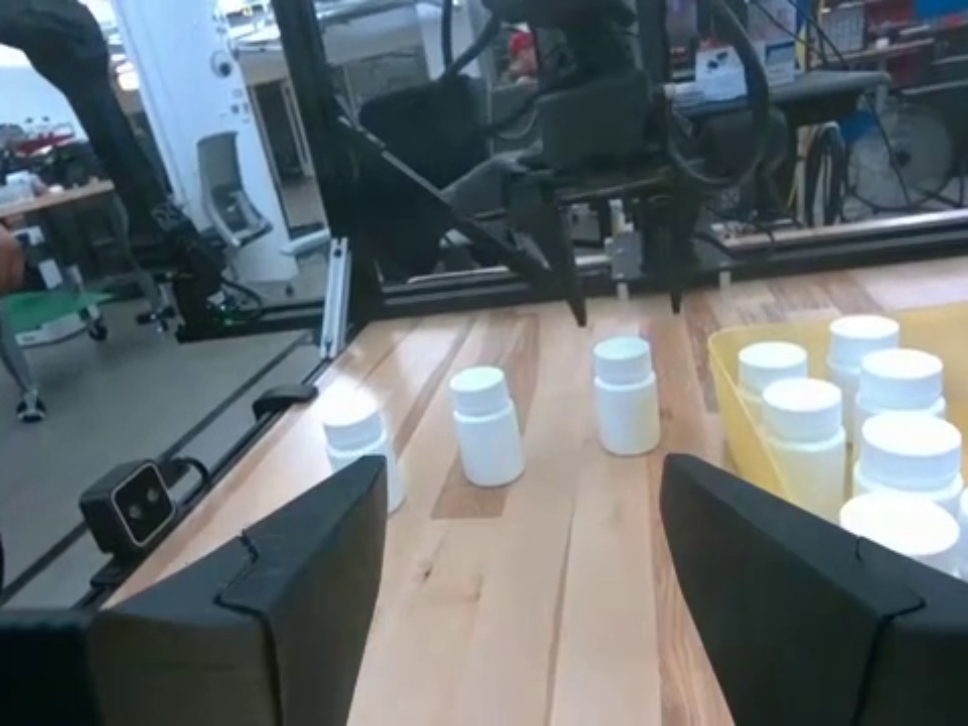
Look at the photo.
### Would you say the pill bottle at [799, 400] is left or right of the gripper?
Right.

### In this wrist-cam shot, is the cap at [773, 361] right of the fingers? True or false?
True.

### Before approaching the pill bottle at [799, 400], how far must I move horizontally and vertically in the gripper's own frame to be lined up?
15.0cm to the right, then 7.0cm down.

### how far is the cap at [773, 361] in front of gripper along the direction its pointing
24.1cm.

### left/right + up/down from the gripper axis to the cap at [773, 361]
15.8cm to the right, then 6.7cm down.

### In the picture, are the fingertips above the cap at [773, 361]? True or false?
False.

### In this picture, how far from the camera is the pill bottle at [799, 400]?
31.5cm.

